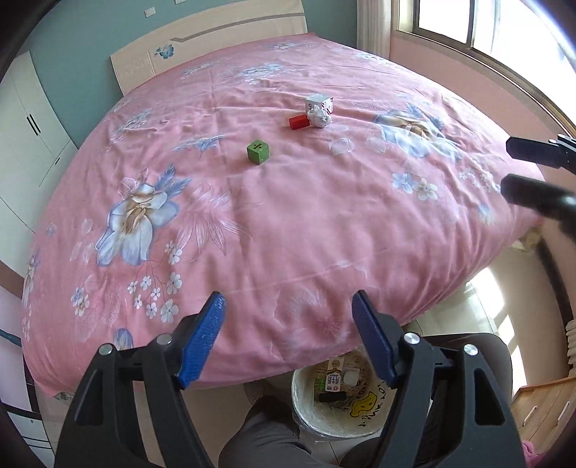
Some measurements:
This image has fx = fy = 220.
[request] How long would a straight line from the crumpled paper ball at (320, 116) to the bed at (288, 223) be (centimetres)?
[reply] About 24.8 centimetres, straight-line.
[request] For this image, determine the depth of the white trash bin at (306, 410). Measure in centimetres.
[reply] The depth is 39.0 centimetres.
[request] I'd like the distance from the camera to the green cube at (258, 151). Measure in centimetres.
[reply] It's about 35.9 centimetres away.
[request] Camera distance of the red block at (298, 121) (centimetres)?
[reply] The depth is 41.6 centimetres.
